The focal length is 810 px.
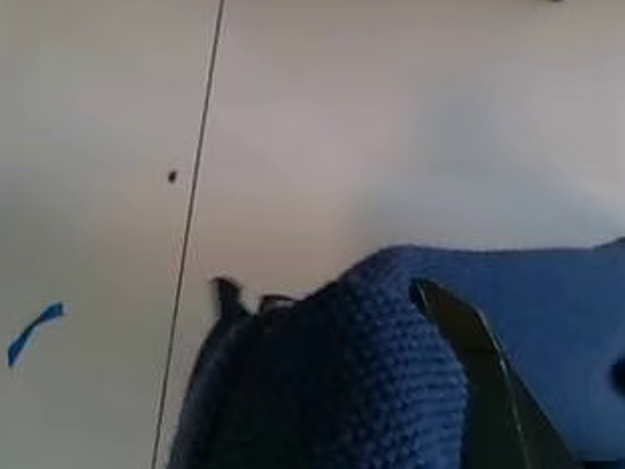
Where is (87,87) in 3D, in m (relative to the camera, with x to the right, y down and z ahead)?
(-0.256, -0.168, 0.923)

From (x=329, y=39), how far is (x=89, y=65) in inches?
11.34

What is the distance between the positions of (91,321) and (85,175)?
162 millimetres

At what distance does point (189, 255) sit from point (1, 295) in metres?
0.227

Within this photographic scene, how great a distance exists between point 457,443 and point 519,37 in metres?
0.760

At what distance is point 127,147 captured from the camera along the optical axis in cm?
89.1

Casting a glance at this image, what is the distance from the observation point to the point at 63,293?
2.880ft

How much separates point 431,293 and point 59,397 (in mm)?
821

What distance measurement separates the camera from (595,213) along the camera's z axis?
0.716 m

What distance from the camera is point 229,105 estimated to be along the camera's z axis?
86.4 centimetres

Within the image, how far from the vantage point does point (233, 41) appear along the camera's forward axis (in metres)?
0.877

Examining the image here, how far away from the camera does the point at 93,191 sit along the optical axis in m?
0.892

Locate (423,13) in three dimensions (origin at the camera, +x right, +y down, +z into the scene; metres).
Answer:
(0.113, -0.225, 0.814)

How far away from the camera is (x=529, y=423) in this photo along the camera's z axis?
0.078m

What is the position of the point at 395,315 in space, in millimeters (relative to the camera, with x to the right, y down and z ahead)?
(8, 7, 75)

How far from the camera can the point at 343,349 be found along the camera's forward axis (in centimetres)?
7.2

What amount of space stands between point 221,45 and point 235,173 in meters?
0.149

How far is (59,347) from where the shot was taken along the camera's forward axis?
0.865 m
